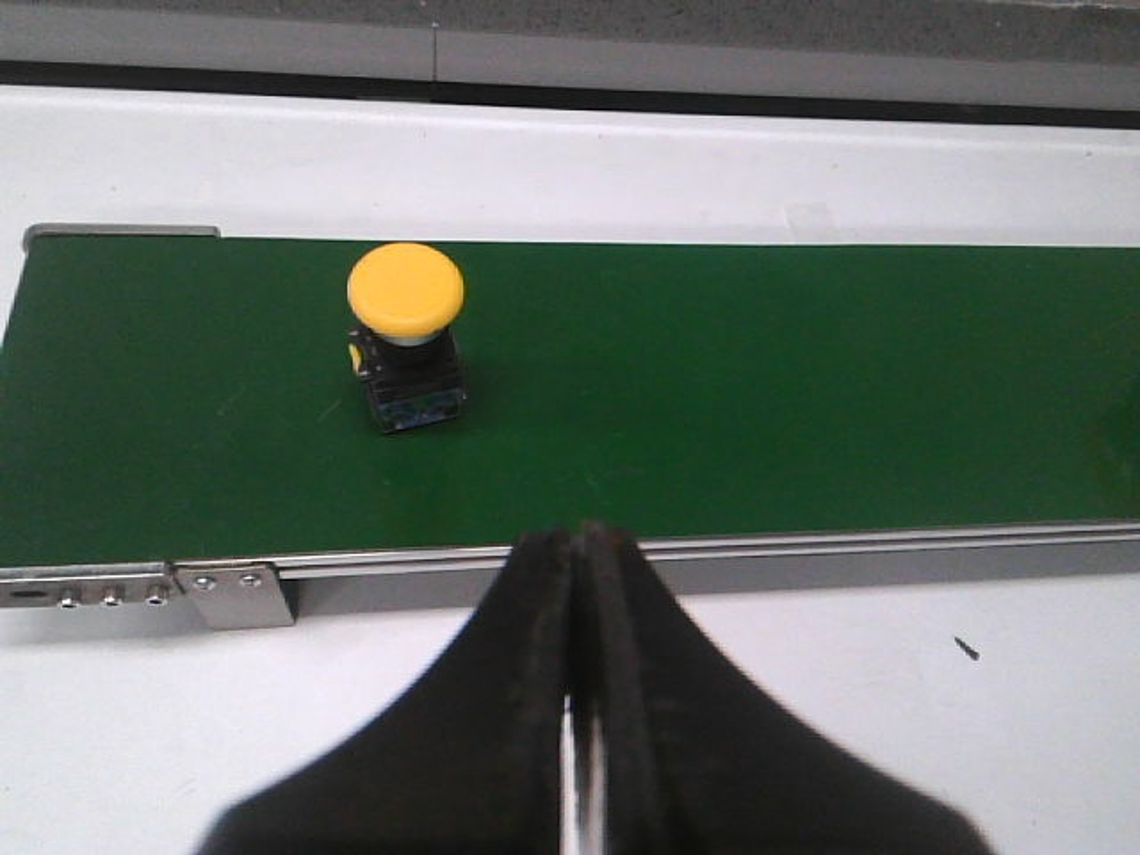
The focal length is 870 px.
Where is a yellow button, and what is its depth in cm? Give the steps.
Pixel: (405, 285)
Edges: (348, 290), (462, 290)
Apparent span = 462 - 348 = 114 px
Physical span ≈ 3.7 cm
Depth = focal length · physical span / apparent span = 870 · 3.7 / 114 = 28.2 cm
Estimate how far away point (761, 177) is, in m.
0.540
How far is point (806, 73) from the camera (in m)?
0.547
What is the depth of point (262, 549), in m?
0.313
